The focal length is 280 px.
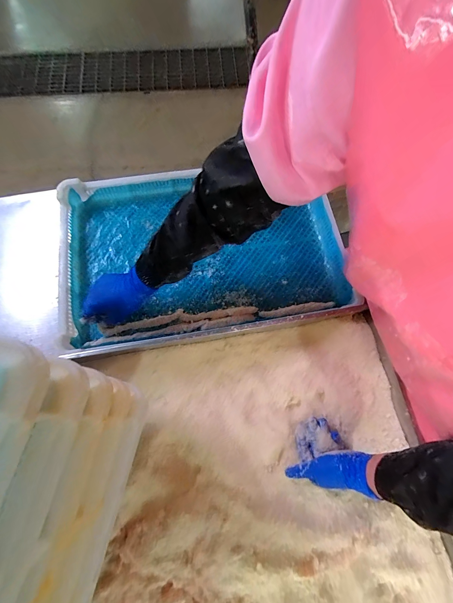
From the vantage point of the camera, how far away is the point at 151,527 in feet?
1.383

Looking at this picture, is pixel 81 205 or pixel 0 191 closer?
pixel 81 205

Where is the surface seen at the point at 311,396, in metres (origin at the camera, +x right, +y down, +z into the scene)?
(0.153, 0.169, 0.499)

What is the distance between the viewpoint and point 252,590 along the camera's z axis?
1.354ft

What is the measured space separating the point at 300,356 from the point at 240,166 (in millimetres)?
360

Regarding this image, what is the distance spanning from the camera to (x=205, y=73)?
2056 millimetres

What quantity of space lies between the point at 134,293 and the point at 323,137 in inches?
14.86

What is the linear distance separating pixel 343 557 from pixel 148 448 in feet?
1.147

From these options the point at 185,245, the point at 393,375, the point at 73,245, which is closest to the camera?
the point at 185,245

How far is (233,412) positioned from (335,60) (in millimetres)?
491

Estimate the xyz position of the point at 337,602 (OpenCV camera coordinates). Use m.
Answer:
(0.164, 0.445, 0.411)

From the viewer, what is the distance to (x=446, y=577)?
1.350ft

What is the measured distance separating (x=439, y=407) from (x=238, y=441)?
1.002 ft

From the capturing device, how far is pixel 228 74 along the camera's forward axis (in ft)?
7.302

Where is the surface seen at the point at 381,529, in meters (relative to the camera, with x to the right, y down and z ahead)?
(0.246, 0.362, 0.442)

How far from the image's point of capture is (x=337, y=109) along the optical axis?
0.704ft

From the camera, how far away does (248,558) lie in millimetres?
420

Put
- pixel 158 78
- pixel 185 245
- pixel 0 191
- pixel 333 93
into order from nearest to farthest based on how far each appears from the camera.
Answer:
pixel 333 93 < pixel 185 245 < pixel 0 191 < pixel 158 78

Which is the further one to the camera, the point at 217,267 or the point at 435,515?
the point at 217,267

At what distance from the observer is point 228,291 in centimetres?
58.5

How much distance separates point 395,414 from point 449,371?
0.845 ft

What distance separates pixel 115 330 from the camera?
550 millimetres
